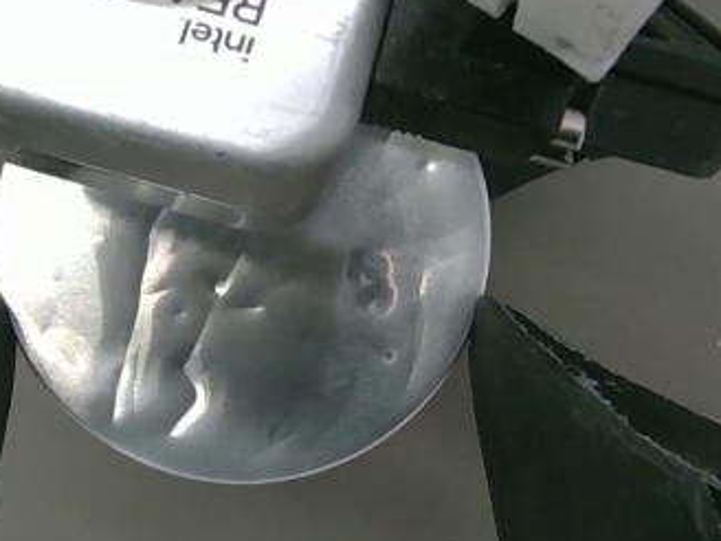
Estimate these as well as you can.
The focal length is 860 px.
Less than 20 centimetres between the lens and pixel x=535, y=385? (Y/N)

Y

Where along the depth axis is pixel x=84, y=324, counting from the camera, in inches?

Around 5.6 inches

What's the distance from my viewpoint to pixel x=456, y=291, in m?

Around 0.148 metres

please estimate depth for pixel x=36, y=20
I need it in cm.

Around 6.4 centimetres

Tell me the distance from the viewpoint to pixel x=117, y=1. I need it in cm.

Around 6.5 centimetres

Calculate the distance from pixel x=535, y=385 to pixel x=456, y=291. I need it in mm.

Around 32 millimetres

